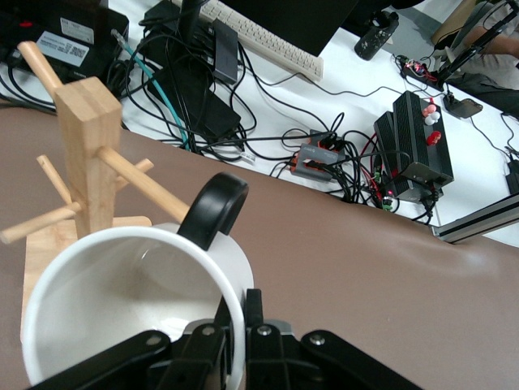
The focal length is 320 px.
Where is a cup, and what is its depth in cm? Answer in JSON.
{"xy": [126, 280], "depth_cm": 19.1}
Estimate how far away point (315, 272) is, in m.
0.589
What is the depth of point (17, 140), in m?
0.476
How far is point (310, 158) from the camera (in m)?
0.672
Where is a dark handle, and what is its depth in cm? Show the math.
Pixel: (213, 213)
Edges: (196, 243), (233, 176)
Apparent size = √((233 − 196)² + (243 − 176)²) = 77 px
Actual size ≈ 3.7 cm
Depth = focal length × actual size ÷ apparent size = 320 × 3.7 ÷ 77 = 15.4 cm
